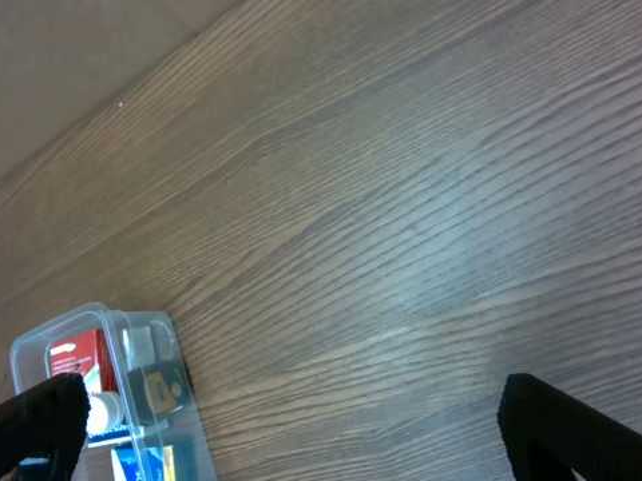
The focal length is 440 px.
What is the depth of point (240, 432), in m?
0.43
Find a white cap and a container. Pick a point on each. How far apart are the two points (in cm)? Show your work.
White cap: at (106, 401), depth ≈ 39.8 cm
Container: at (153, 382), depth ≈ 40.8 cm
Offset in the image plane ≈ 4.3 cm
Depth offset = 40.8 - 39.8 = 1.0 cm
Distance = √(offset in the image plane² + depth offset²) = √(4.3² + 1.0²) = 4.4 cm
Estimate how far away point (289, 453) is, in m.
0.40
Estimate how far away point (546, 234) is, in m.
0.34
